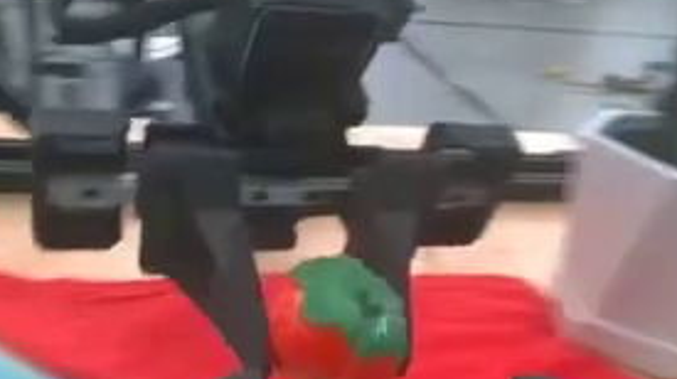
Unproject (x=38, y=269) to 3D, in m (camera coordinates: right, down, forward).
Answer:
(-0.213, 0.056, 0.554)

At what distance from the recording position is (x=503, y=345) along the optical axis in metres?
0.526

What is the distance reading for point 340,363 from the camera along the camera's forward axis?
23.8 centimetres

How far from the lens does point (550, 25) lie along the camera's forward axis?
5.100m

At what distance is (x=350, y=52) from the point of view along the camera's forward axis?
288mm

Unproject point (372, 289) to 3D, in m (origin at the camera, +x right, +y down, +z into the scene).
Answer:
(0.011, 0.031, 0.246)

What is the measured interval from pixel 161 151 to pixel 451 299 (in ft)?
1.133

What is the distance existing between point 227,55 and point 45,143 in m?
0.073

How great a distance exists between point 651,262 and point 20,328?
38.7 cm

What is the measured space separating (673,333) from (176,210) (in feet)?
1.207

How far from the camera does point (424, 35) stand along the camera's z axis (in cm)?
488.3

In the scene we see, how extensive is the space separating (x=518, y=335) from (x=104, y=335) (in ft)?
0.893

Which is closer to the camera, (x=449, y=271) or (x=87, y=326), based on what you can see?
(x=87, y=326)

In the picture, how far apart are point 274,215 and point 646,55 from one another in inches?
190.19

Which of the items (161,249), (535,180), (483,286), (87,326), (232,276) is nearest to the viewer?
(232,276)

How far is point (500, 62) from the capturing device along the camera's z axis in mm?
4589

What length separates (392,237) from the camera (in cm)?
28.8

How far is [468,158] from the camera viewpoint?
0.311m

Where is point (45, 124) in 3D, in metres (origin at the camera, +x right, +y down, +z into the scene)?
(-0.097, -0.021, 0.264)

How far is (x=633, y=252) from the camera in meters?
0.495

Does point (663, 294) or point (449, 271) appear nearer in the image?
point (663, 294)

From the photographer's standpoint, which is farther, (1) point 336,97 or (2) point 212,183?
(1) point 336,97

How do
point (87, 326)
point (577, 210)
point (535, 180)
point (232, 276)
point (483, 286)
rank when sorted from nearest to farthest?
point (232, 276)
point (87, 326)
point (577, 210)
point (483, 286)
point (535, 180)
